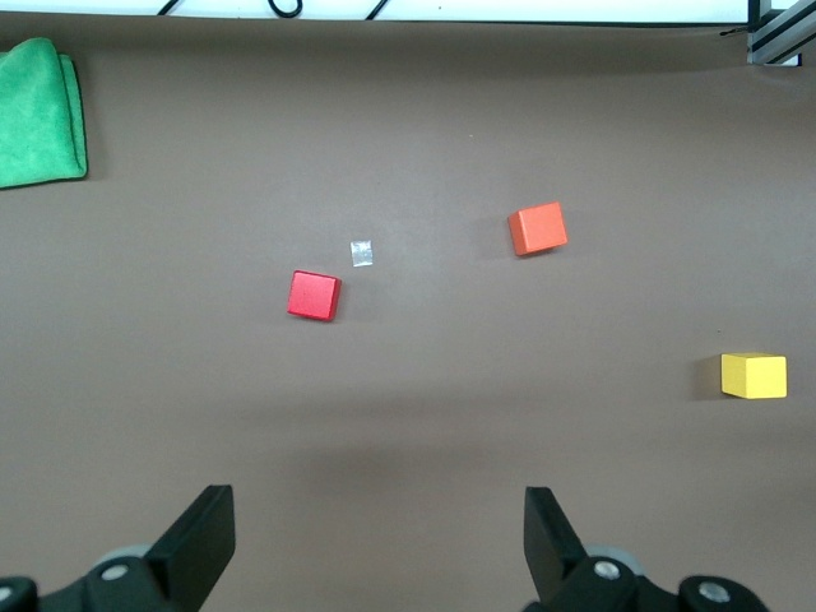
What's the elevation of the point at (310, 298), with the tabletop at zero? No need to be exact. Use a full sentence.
Measured up from the tabletop, the point at (310, 298) is at 48 mm.
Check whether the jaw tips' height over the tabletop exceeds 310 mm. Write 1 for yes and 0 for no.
1.
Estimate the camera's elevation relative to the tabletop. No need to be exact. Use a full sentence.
The camera is 607 mm above the tabletop.
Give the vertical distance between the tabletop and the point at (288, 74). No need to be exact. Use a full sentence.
Measured up from the tabletop, the point at (288, 74) is at 0 mm.
